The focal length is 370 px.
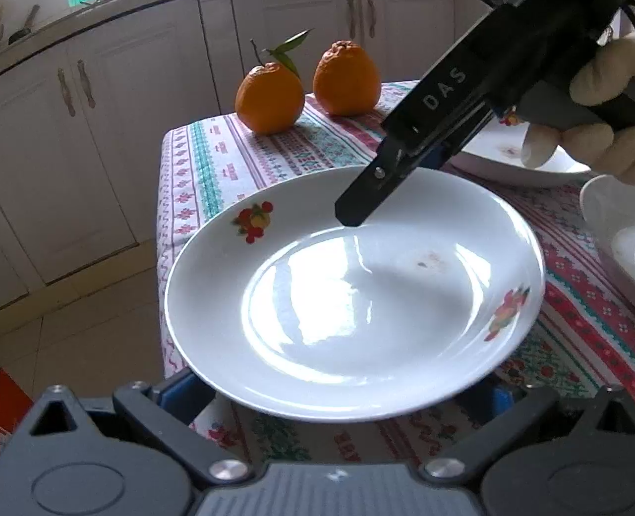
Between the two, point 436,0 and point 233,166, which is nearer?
point 233,166

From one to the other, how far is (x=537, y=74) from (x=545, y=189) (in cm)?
15.6

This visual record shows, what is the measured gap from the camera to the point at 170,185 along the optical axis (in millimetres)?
335

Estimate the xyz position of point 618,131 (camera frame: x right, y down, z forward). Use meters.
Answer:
(0.150, -0.067, 0.132)

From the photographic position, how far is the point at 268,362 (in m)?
0.157

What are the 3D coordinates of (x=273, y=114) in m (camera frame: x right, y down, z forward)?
(-0.049, -0.155, 0.377)

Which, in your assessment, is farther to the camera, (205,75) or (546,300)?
(205,75)

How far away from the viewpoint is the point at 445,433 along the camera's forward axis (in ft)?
0.430

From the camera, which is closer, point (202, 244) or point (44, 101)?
point (202, 244)

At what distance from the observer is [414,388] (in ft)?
0.411

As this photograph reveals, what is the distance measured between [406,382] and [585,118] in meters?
0.154

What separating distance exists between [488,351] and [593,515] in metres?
0.084

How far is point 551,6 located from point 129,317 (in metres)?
1.177

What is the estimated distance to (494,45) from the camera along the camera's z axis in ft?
0.378

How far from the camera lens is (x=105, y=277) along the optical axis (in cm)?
110.3

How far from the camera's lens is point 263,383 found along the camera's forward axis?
135 millimetres

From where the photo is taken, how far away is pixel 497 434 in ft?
0.220

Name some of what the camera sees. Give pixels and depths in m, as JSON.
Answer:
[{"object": "cabinets", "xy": [92, 129], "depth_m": 0.838}, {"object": "glossy round white plate", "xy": [351, 298], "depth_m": 0.188}]
